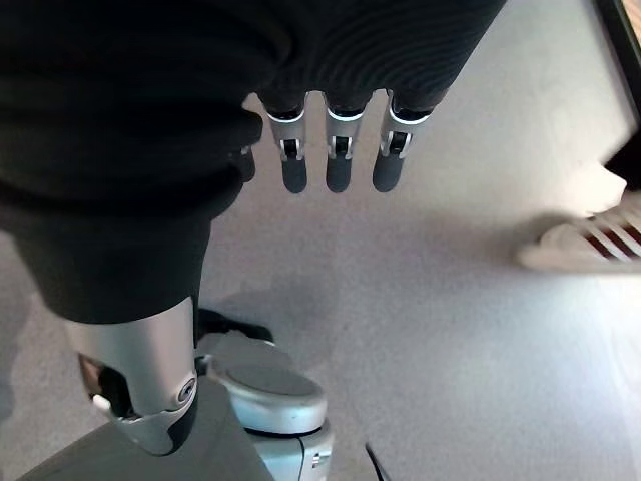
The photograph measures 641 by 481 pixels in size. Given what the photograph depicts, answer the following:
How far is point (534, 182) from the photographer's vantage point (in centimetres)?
72.3

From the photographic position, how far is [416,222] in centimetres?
65.3

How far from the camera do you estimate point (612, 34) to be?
2.847ft

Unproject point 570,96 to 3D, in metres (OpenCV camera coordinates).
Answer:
(0.663, -0.401, 0.789)

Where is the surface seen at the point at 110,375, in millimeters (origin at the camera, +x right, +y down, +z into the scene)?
(-48, 29, 79)

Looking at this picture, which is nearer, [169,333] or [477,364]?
[169,333]

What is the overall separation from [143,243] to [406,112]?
109 mm

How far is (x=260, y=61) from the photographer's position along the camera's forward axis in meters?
0.061

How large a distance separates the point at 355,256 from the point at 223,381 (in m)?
0.410

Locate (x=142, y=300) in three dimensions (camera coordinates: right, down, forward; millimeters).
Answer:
(-37, 10, 72)

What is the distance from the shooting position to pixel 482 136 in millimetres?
718

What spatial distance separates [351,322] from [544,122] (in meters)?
0.677

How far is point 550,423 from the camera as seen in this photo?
2.100 ft

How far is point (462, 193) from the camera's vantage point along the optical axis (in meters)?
0.684

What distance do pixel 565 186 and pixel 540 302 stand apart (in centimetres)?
28.6

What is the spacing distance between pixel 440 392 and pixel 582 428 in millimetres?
336

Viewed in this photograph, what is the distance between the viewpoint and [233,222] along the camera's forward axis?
23.17 inches

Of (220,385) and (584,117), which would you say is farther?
(584,117)

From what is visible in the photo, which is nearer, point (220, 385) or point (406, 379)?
point (220, 385)

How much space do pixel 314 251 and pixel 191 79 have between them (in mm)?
554

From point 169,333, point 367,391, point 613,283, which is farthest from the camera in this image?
point 613,283

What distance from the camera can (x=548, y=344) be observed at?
0.667 meters

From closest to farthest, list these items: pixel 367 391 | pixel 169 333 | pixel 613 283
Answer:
pixel 169 333, pixel 367 391, pixel 613 283
